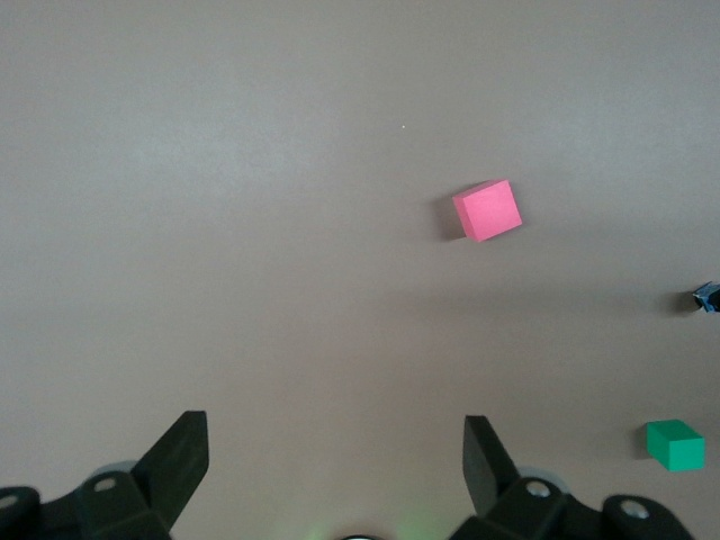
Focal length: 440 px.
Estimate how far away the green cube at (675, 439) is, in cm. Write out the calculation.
Real span ≈ 7.4 cm
Opposite edges: (675, 420), (675, 471)
Span in the image = 471 − 420 = 51 px
Depth = focal length × real span ÷ span in the image = 440 × 7.4 ÷ 51 = 63.8 cm
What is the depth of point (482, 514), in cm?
8.8
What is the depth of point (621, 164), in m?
0.583
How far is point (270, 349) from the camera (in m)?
0.634
